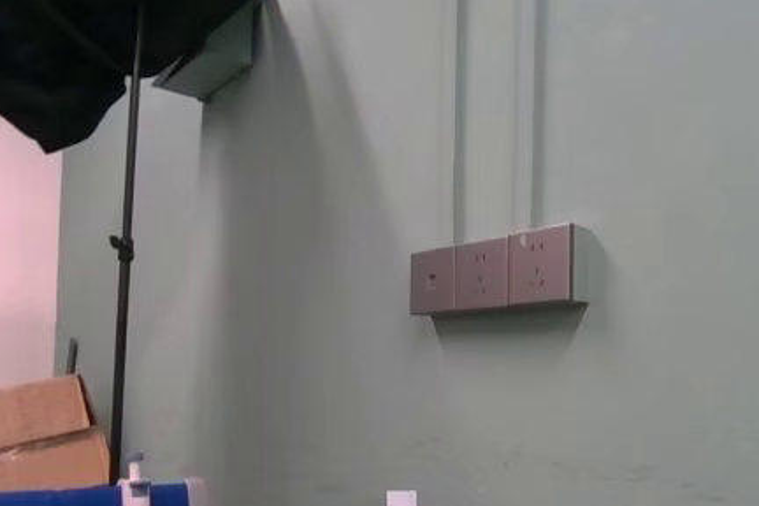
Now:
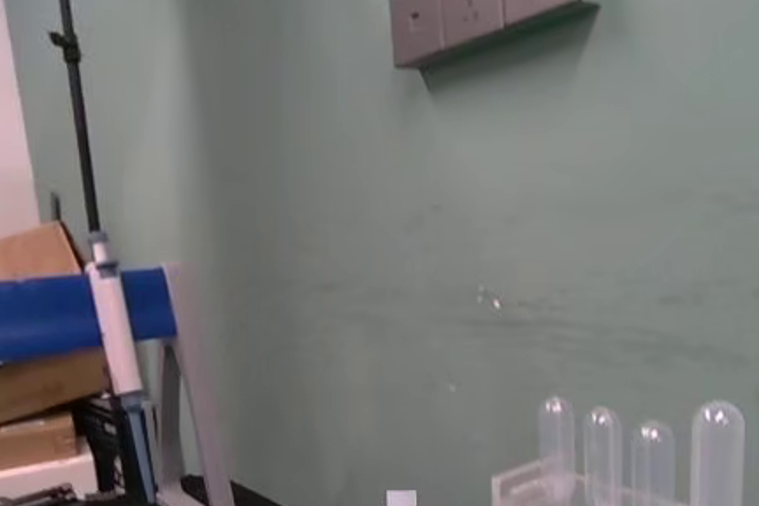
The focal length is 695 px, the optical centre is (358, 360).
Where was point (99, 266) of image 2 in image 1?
[132, 484]
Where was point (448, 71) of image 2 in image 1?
[456, 325]
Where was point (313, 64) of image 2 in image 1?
[338, 289]
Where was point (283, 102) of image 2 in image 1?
[306, 315]
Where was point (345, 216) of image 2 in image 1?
[351, 427]
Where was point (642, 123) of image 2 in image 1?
[620, 407]
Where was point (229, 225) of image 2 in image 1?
[240, 410]
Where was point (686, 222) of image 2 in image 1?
[655, 499]
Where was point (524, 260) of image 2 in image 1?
[511, 503]
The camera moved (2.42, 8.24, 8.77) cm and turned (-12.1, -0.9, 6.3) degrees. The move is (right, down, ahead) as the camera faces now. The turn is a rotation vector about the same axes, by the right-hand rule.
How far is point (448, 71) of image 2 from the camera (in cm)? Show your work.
Same point in image 1: (456, 325)
Lens distortion: small
With the camera's turn undone = (456, 325) rotated by (12.1, 0.9, -6.3) degrees = (458, 162)
Disparity in y = 162 - 71 = 91 px
Pixels from centre = 162 - 360 = -198 px
Depth = (focal length * move down - pixels from centre * move ahead) / disparity = (695 * 8.24 - (-198) * 8.77) / 91 = (5726.8 - (-1736.46)) / 91 = 7463.26 / 91 = 82.0 cm
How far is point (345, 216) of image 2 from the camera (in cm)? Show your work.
Same point in image 1: (351, 427)
Lens distortion: small
With the camera's turn undone = (351, 427) rotated by (12.1, 0.9, -6.3) degrees = (361, 280)
Disparity in y = 280 - 216 = 64 px
Pixels from centre = 280 - 360 = -80 px
Depth = (focal length * move down - pixels from centre * move ahead) / disparity = (695 * 8.24 - (-80) * 8.77) / 64 = (5726.8 - (-701.6)) / 64 = 6428.4 / 64 = 100.4 cm
